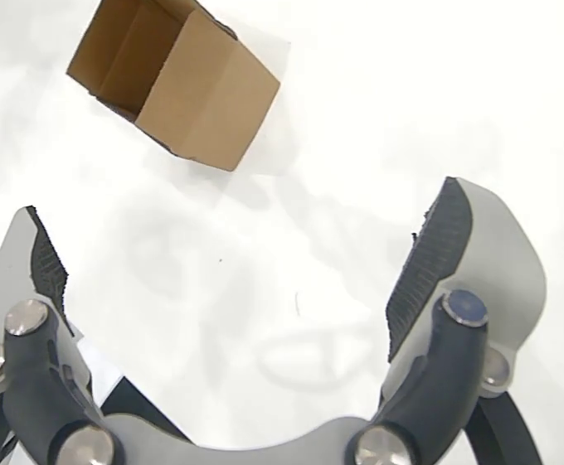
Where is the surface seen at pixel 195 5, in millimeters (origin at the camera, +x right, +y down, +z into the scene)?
(-45, -112, 189)

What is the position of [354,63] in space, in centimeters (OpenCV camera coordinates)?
(5.1, -11.7, 28.4)

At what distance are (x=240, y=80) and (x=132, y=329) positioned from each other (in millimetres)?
228

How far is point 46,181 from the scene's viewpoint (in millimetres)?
381

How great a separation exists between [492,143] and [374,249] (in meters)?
0.102

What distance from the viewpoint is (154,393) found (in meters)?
0.342

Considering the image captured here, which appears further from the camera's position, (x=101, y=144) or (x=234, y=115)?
(x=101, y=144)

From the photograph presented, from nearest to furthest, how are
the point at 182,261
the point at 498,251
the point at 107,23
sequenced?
the point at 498,251
the point at 107,23
the point at 182,261

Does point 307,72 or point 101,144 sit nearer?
point 307,72

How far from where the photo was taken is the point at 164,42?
27.5 cm

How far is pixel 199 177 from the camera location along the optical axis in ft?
1.071

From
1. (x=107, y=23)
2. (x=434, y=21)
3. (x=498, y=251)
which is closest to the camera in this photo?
(x=498, y=251)

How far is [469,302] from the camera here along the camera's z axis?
82 mm

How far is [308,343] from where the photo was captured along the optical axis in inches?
11.85

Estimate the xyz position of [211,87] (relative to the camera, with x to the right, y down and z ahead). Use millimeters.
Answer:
(-45, -82, 232)

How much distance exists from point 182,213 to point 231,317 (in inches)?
3.58

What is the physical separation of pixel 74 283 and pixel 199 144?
21.0cm

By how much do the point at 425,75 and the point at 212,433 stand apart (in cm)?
30.2

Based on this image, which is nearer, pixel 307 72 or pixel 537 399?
pixel 537 399

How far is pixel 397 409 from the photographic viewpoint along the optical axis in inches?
2.87

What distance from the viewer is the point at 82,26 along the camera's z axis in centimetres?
36.5

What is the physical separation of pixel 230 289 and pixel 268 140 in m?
0.117

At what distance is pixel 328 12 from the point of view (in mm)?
289
